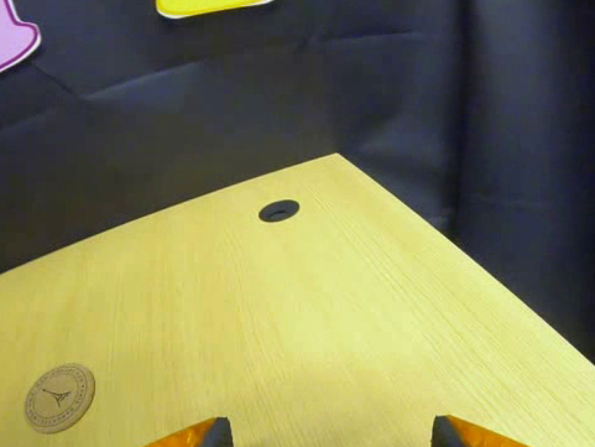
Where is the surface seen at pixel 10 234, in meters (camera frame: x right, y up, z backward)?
(-0.467, -0.009, -0.523)

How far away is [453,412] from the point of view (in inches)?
8.34

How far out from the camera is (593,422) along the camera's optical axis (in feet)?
0.544

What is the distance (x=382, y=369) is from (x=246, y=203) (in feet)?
1.189

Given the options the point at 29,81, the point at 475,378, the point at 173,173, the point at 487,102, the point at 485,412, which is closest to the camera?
the point at 485,412

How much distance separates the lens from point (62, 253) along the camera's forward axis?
57.1cm

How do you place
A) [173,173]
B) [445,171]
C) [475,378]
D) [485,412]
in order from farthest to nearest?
[445,171], [173,173], [475,378], [485,412]

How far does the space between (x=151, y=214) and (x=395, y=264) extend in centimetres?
41.0

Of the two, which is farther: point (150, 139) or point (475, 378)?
point (150, 139)

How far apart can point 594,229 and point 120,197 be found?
702 millimetres

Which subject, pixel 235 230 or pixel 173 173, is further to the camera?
pixel 173 173

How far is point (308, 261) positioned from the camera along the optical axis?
404 millimetres

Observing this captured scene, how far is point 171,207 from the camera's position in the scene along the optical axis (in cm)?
61.3

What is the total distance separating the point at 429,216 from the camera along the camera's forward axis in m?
0.676

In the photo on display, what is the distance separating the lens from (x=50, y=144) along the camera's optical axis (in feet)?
1.522

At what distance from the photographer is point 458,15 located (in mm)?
486

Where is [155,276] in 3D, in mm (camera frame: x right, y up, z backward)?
(-170, -69, -447)

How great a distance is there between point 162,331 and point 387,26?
0.538 meters

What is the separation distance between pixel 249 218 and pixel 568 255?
470 millimetres

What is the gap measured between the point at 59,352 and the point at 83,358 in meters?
0.042

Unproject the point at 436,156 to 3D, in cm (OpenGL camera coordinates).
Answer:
(22.9, 13.0, -62.7)

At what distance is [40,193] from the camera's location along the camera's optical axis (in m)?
0.505

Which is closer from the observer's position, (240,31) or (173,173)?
(240,31)
